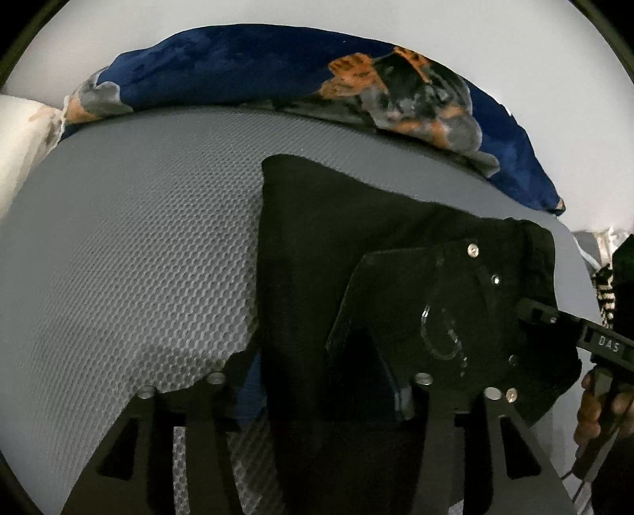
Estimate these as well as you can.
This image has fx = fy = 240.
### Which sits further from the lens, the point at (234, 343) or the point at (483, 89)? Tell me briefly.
That would be the point at (483, 89).

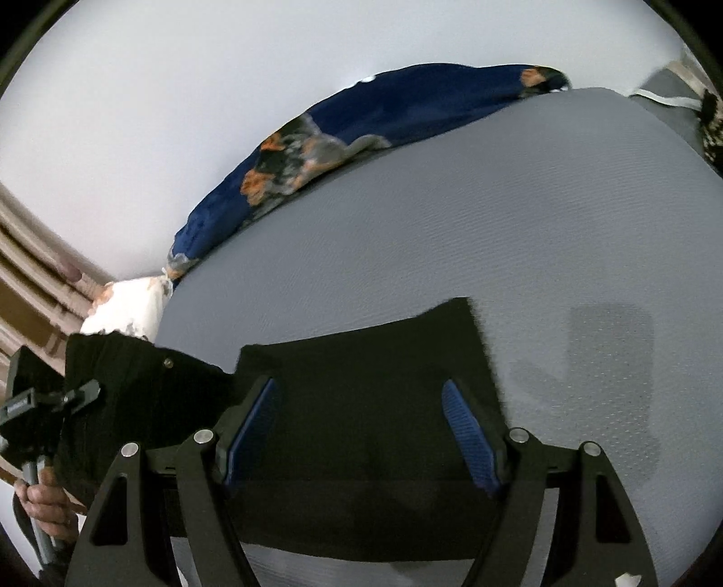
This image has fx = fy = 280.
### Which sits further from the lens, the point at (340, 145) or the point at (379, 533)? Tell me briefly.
That would be the point at (340, 145).

